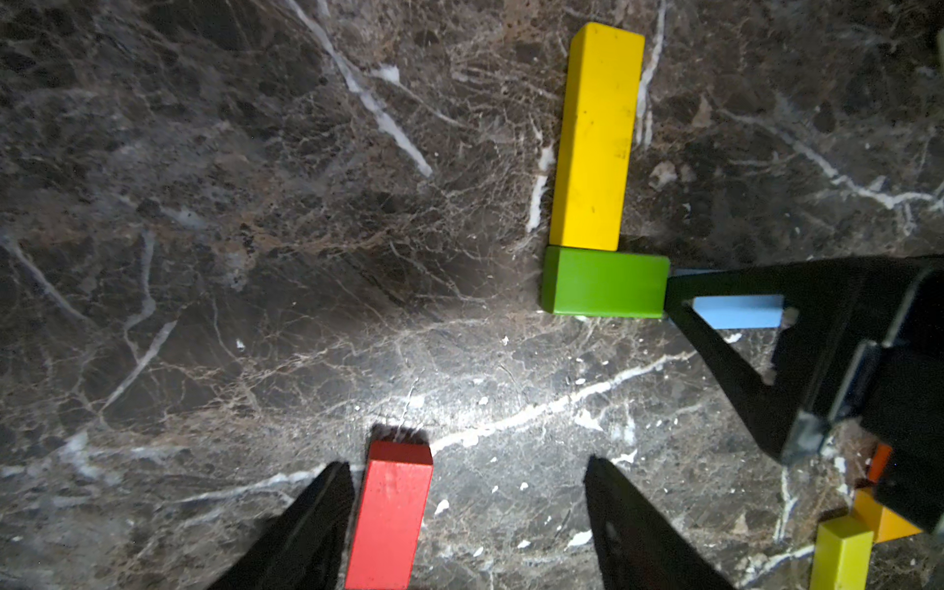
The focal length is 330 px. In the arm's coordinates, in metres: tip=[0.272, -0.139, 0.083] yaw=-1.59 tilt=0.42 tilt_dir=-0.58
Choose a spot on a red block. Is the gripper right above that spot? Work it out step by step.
Red block: pixel (394, 516)
Going straight down, the gripper lands at: (431, 380)
Offset right in the picture ≈ -0.020 m
Offset up in the picture ≈ -0.055 m
Picture right, in the arm's axes = (cos(yaw), sin(yaw)) = (cos(-1.59), sin(-1.59)) = (-0.019, -1.000)
Picture up, in the arm's axes = (-sin(yaw), cos(yaw)) = (1.000, -0.019)
Move = offset right * picture right + offset up * picture up = -0.020 * (-0.019, -1.000) + (-0.055) * (1.000, -0.019) = (-0.055, 0.021) m
Goal = tip + move = (0.272, -0.139) + (-0.055, 0.021) = (0.217, -0.118) m
Length of the move = sqrt((-0.055)^2 + 0.021^2) = 0.059 m
Lined up (within 0.02 m)? 0.059 >= 0.02, so no
